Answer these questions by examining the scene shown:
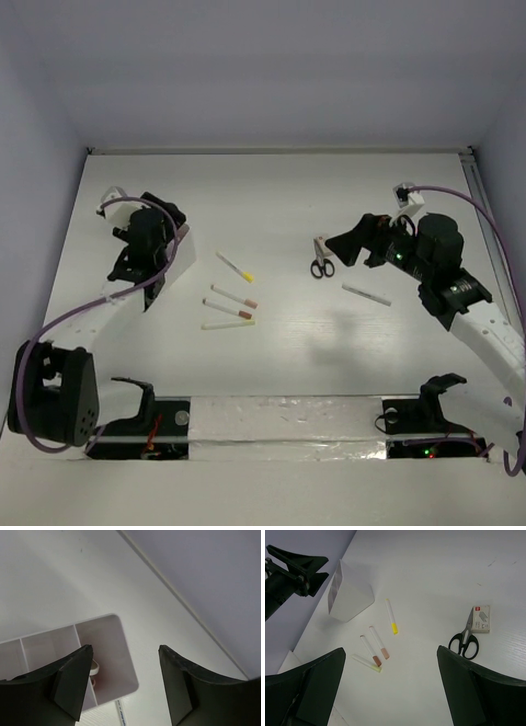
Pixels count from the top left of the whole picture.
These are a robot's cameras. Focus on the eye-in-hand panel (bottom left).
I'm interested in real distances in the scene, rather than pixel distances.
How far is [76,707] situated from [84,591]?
0.259 metres

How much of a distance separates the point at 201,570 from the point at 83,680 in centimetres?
46.9

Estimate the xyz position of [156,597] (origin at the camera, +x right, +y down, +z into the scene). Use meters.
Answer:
(0.071, -0.093, 0.456)

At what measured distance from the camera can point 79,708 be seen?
11.1 centimetres

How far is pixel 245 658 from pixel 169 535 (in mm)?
589

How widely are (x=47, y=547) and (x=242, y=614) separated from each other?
578 mm

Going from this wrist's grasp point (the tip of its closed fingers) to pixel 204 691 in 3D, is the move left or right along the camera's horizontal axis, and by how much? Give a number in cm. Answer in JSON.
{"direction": "right", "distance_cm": 3.3}

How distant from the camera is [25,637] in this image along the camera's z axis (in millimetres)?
163

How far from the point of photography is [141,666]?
36.5cm

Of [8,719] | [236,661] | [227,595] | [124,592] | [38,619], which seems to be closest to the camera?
[8,719]

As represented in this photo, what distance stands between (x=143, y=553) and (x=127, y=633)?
280 mm

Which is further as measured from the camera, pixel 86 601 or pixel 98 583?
pixel 98 583

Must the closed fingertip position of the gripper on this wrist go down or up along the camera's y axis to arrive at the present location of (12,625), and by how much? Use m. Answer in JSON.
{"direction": "up", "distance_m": 0.024}

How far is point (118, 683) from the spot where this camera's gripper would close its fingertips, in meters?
0.078

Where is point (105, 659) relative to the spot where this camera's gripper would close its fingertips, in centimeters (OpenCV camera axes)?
(-3.0, 2.4, 7.5)

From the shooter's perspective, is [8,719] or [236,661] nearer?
[8,719]

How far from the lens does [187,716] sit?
77 millimetres

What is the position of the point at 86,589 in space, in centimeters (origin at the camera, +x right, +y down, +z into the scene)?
(-9.3, -8.5, 32.7)

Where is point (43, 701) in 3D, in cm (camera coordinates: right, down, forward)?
(-3.8, 3.0, 6.8)

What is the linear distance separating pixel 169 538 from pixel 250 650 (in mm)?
532

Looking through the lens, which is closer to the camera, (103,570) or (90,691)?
(90,691)

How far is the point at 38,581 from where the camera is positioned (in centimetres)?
27.4

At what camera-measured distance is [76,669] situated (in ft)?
0.347

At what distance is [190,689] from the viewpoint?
7.2 centimetres

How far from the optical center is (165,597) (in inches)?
18.91

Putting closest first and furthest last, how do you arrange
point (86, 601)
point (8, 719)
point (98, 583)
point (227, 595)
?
point (8, 719), point (86, 601), point (98, 583), point (227, 595)

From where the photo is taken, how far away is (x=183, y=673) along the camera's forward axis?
82 mm
